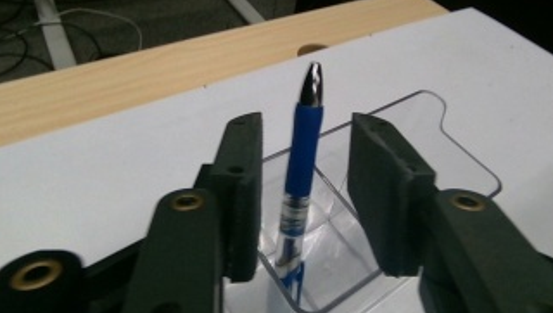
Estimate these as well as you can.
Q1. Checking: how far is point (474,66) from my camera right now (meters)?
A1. 0.399 metres.

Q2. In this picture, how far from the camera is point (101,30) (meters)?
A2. 1.410 metres.

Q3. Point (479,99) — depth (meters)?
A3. 0.363 metres.

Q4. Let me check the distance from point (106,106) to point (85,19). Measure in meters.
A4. 1.351 metres.

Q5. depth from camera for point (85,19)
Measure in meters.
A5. 1.438 metres.

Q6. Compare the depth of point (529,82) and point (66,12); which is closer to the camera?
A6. Point (529,82).

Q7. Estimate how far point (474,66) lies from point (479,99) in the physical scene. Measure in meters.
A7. 0.056 metres.

